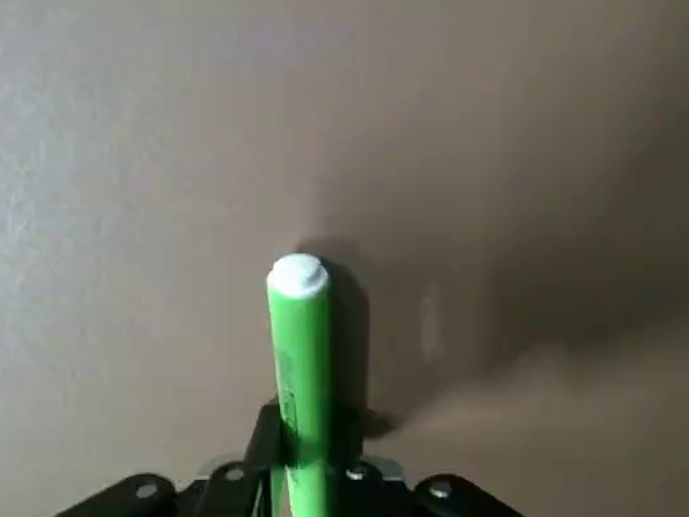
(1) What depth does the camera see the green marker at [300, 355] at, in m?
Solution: around 0.127 m
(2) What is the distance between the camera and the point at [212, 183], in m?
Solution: around 0.117 m
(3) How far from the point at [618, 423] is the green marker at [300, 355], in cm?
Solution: around 10.7 cm
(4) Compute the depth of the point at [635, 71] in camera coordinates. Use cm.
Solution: around 10.6 cm
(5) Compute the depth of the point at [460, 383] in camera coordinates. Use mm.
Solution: around 149 mm
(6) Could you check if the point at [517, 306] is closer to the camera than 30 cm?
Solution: yep
